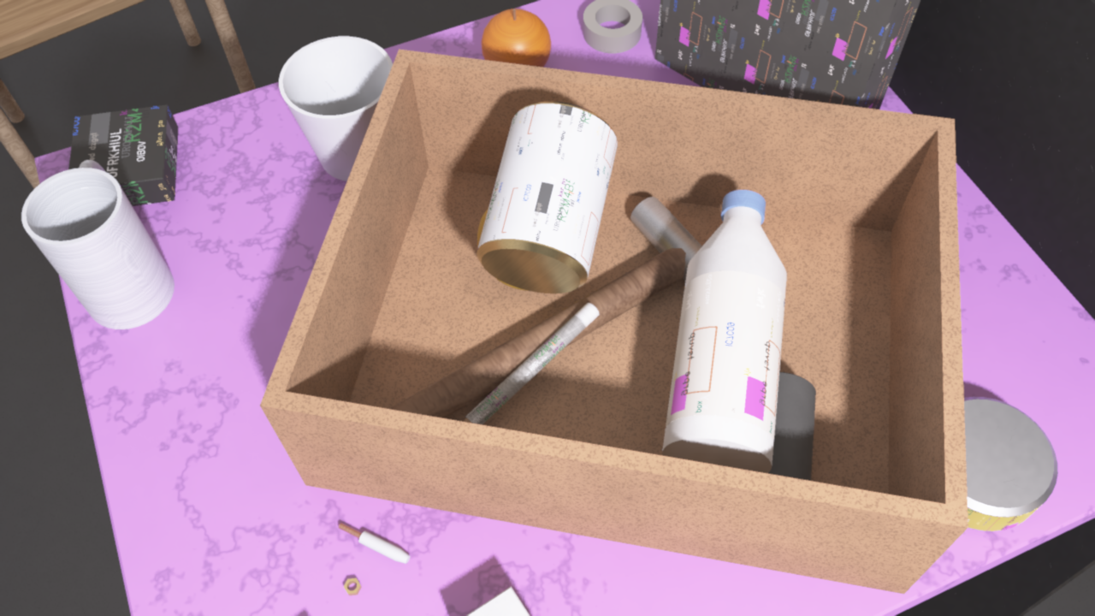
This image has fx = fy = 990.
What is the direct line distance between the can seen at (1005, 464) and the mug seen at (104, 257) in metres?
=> 0.616 metres
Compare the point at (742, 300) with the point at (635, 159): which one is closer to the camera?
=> the point at (742, 300)
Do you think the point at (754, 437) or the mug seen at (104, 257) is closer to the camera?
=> the point at (754, 437)
